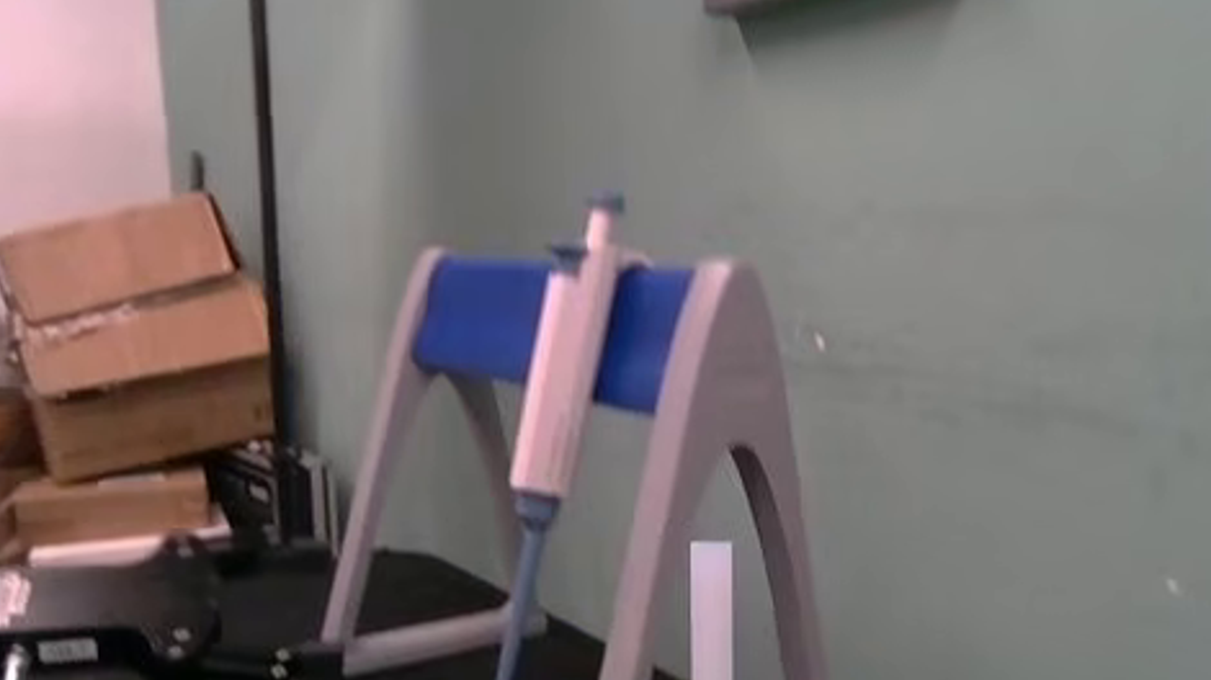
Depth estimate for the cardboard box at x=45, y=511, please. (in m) 1.623 metres.
